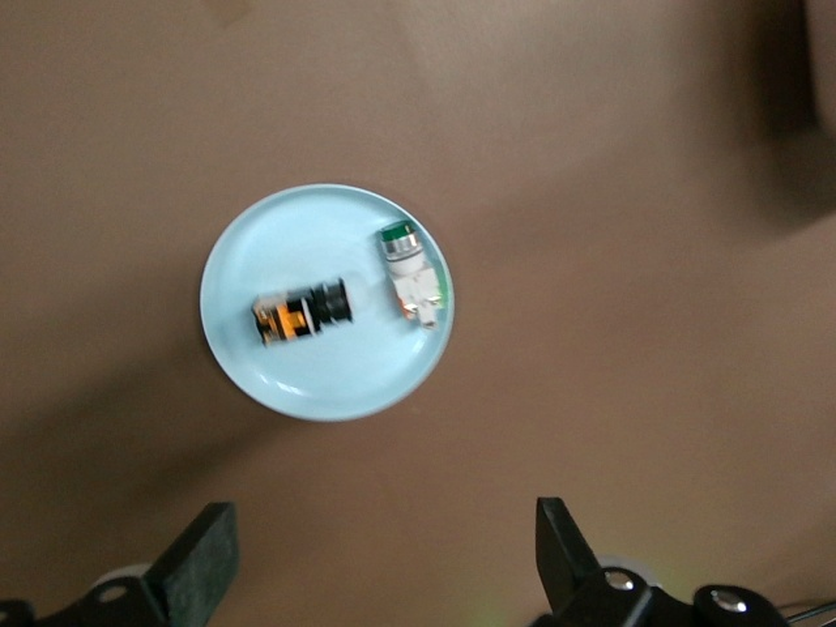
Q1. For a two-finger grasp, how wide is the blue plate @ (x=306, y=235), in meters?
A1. Roughly 0.187 m

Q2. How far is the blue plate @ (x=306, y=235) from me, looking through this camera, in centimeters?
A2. Roughly 37.3 cm

